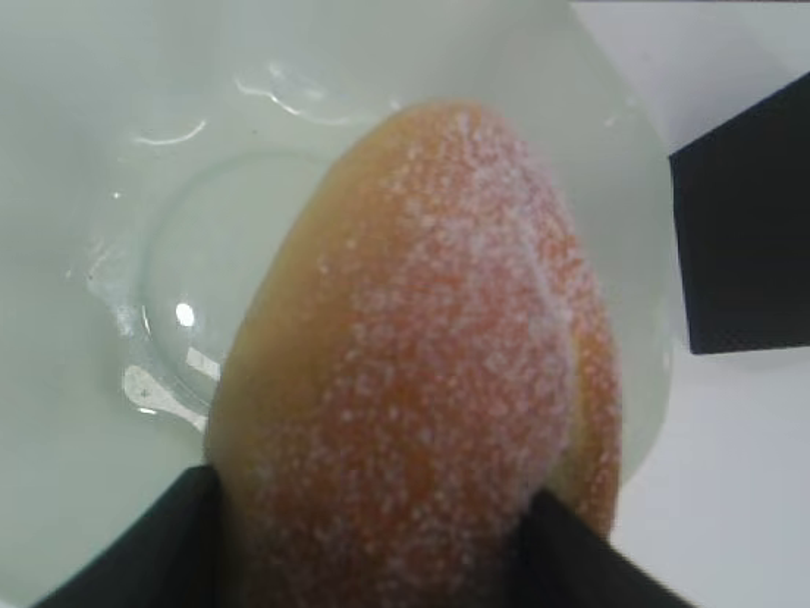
Move the jaws to point at the bread: how far each way?
8 mm to the right, 33 mm up
